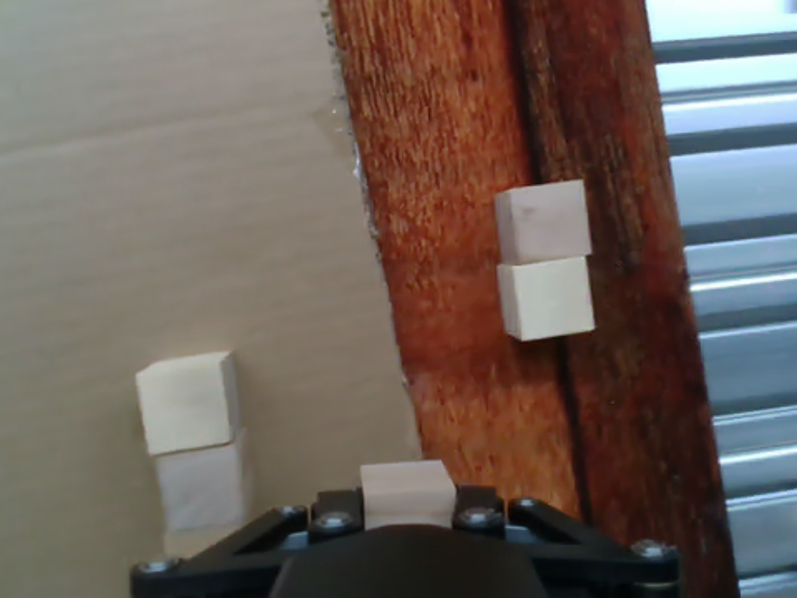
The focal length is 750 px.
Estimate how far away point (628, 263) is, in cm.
32.8
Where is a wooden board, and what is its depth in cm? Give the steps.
Pixel: (449, 249)
Edge pixels: (394, 321), (686, 274)
Apparent size = √((686 − 394)² + (321 − 274)²) = 296 px
Actual size ≈ 13.1 cm
Distance = focal length × actual size / apparent size = 750 × 13.1 / 296 = 33.2 cm
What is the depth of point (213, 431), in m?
0.274
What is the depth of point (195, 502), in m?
0.276
